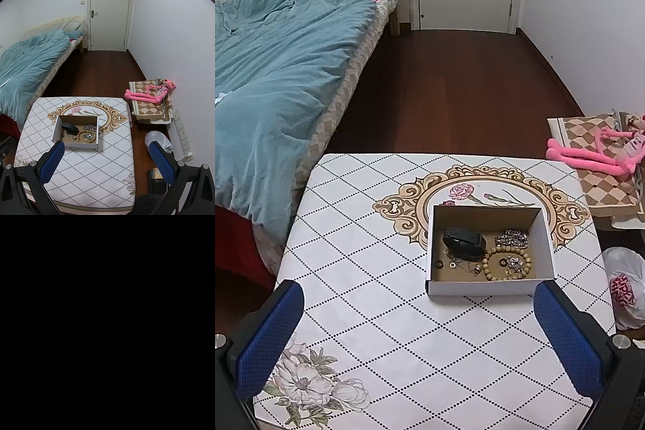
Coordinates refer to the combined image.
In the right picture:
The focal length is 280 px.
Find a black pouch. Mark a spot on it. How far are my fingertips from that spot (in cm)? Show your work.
Where the fingertips would meet: pixel (416, 273), depth: about 13.1 cm
Black pouch: pixel (463, 243), depth: about 40.3 cm
Forward = object depth - fingertip depth = 40.3 - 13.1 = 27.2 cm
Right of the fingertips: about 6.9 cm
Down from the fingertips: about 2.8 cm
Total distance = sqrt(forward^2 + right^2 + down^2) = sqrt(27.2^2 + 6.9^2 + 2.8^2) = 28.2 cm
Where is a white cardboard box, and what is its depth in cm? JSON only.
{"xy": [488, 287], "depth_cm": 35.8}
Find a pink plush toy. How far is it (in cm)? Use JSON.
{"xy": [638, 148], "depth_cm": 71.8}
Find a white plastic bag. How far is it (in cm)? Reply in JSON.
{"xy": [632, 287], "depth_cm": 61.5}
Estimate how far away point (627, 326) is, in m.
0.667
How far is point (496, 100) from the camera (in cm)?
146.1
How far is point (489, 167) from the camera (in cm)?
55.1
